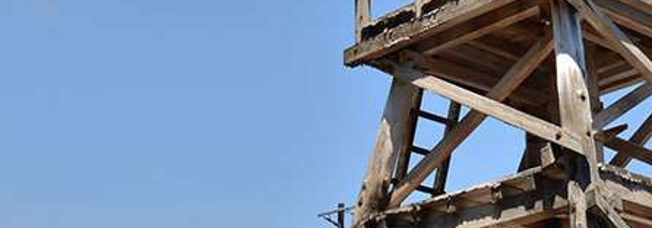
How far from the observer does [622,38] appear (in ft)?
42.8

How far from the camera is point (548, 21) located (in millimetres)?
13716

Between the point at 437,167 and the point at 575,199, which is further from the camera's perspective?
the point at 437,167

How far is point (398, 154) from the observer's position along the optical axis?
1490 centimetres

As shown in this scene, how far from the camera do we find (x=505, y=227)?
13054mm

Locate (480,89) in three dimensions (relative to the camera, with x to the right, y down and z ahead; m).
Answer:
(2.02, -0.32, 16.40)

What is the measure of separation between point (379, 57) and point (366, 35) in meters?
0.36

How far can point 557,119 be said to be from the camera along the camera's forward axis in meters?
15.8

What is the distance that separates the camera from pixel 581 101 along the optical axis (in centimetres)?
1251

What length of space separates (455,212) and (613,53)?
3380 mm

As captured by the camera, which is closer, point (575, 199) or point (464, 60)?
point (575, 199)

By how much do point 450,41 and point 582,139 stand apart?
255cm

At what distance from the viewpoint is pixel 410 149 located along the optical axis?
15.7 m

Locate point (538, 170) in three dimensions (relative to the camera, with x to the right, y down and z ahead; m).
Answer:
(2.12, 0.56, 12.54)

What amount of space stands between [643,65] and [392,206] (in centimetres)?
333

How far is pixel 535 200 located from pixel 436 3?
2.78 metres

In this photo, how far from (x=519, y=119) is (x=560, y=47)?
843mm

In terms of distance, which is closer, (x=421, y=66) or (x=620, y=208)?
(x=620, y=208)

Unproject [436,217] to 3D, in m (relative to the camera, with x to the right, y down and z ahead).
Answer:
(1.21, 1.13, 13.73)

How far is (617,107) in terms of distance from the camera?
46.9ft

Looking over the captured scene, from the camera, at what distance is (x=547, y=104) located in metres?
16.6
